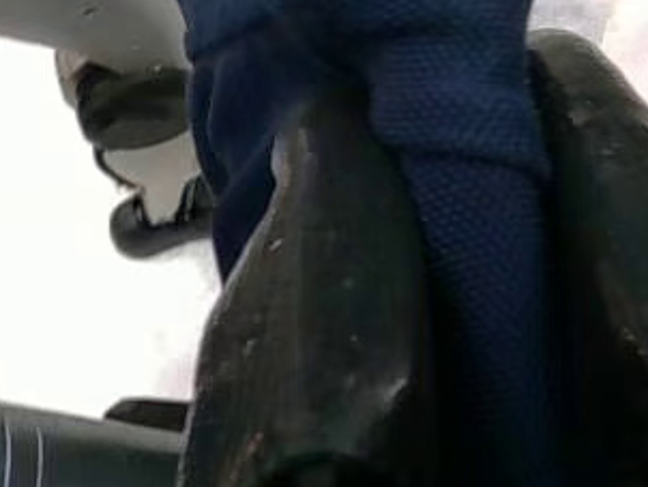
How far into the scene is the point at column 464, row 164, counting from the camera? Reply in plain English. It's 6.5 cm away.
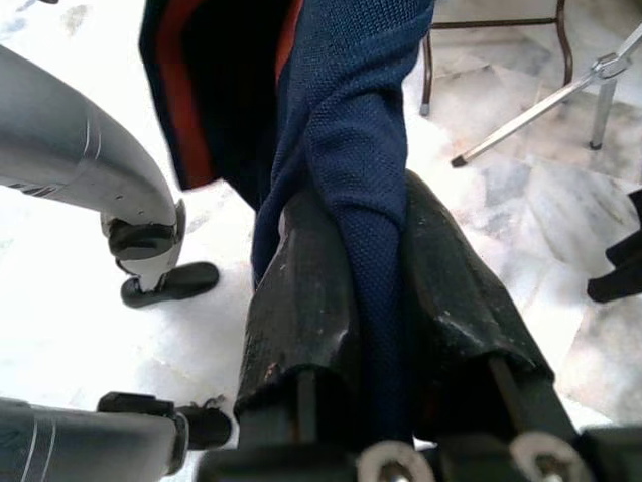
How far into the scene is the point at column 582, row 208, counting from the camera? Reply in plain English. It's 102.9 cm away.
